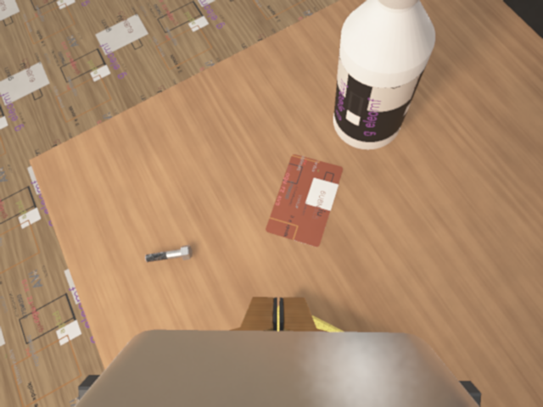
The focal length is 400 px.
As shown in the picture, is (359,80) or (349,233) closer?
(359,80)

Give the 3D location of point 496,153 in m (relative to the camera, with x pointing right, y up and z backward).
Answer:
(0.219, 0.048, -0.391)

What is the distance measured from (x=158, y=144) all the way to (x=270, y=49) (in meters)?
0.166

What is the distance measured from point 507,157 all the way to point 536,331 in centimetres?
16.0

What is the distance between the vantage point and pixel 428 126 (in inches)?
16.04

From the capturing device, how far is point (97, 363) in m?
0.992

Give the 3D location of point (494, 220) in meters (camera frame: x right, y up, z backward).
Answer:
(0.205, -0.015, -0.370)

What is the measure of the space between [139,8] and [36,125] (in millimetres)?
515

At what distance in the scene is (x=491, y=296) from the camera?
0.349 m

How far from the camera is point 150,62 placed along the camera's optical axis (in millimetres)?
1283

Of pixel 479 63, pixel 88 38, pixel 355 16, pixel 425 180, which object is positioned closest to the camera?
pixel 355 16

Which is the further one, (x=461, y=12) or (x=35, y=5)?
(x=35, y=5)

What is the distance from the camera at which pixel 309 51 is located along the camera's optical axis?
45.2cm

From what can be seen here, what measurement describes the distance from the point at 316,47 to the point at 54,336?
976mm

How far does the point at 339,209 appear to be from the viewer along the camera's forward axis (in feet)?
1.271

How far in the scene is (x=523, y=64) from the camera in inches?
16.55

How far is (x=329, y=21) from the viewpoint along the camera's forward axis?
463 mm
